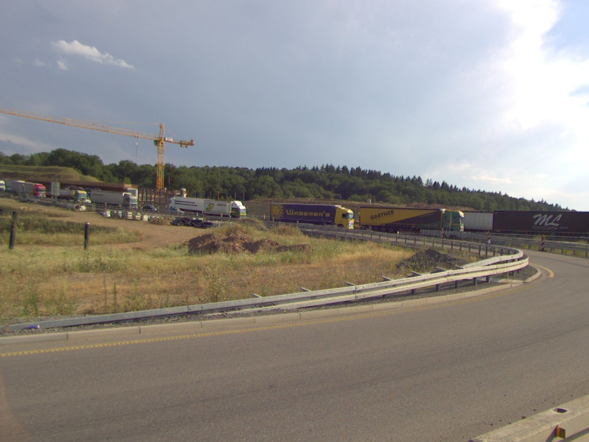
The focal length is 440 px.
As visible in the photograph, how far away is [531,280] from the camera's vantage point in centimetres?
1586

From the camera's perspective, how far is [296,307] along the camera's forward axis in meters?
8.75

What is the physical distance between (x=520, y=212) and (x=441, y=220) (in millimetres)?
10939

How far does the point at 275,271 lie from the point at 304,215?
206 ft

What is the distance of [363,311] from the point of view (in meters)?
9.04

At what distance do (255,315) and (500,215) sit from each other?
61.9 metres

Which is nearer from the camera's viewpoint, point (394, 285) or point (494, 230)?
point (394, 285)

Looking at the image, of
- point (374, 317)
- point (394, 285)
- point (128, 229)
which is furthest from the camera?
point (128, 229)

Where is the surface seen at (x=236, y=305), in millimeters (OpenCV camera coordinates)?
(-1112, 1561, 8416)

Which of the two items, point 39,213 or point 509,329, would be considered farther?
point 39,213

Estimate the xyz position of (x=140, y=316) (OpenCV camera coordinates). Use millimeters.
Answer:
(-2608, 1559, 7470)

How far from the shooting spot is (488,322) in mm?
8055

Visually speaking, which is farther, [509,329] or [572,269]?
[572,269]

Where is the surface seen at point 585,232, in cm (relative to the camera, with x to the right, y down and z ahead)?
(3606, 141, 5430)

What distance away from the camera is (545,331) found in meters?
7.36

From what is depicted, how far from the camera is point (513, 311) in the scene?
9.39 m

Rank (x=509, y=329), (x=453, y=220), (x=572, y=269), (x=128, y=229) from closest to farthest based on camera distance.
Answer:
(x=509, y=329) → (x=572, y=269) → (x=128, y=229) → (x=453, y=220)

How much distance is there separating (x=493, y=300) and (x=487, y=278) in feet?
18.5

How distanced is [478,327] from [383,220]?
65.3m

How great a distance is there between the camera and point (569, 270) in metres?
20.6

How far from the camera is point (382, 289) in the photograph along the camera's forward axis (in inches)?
421

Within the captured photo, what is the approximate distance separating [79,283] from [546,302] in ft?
41.8

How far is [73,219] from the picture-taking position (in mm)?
68394
